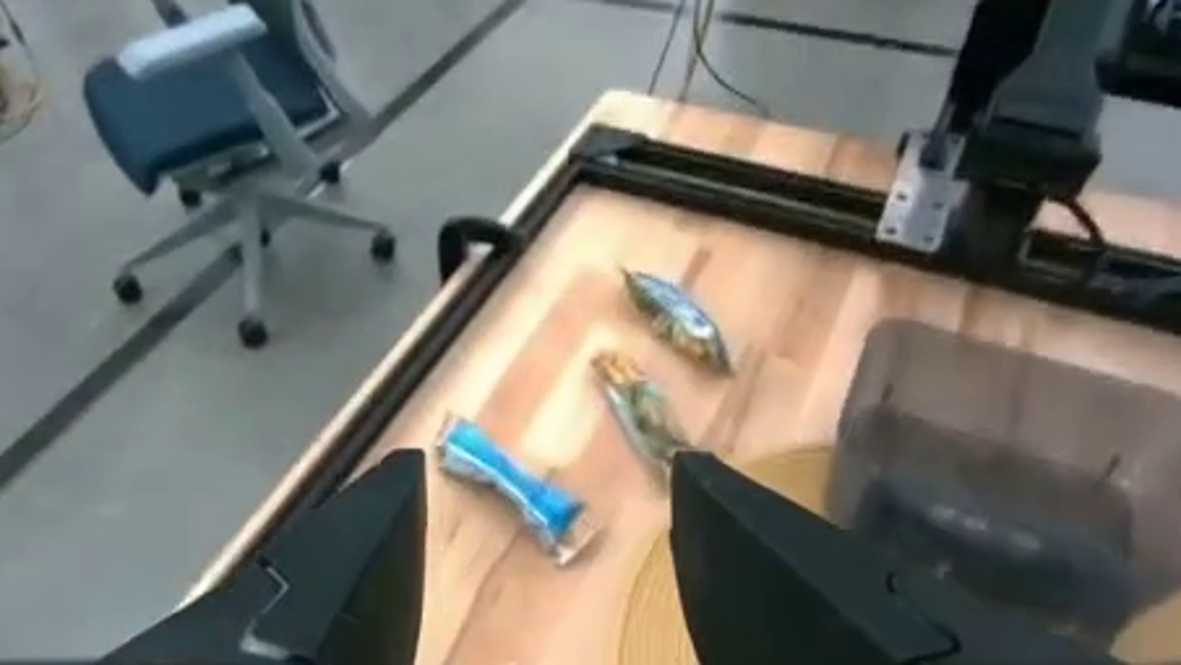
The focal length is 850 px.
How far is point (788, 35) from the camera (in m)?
2.745
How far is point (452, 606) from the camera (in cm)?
53.5
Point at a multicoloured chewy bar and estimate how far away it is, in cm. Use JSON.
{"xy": [681, 322], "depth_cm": 66.8}
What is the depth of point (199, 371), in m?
1.876
